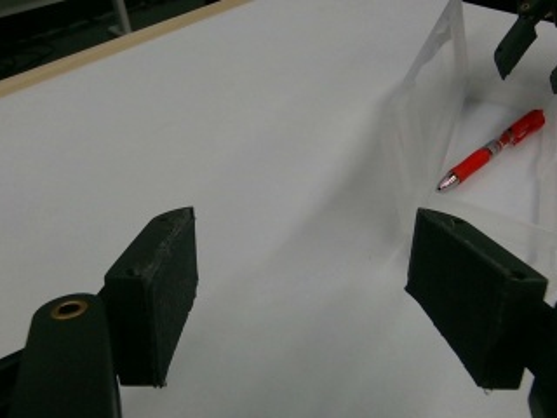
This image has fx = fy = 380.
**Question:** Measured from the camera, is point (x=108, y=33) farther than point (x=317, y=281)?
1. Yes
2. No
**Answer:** 1. Yes

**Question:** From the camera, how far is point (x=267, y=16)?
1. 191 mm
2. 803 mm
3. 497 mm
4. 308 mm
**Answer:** 3. 497 mm

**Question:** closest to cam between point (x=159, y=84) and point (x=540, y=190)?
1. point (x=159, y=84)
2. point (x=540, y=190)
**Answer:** 2. point (x=540, y=190)

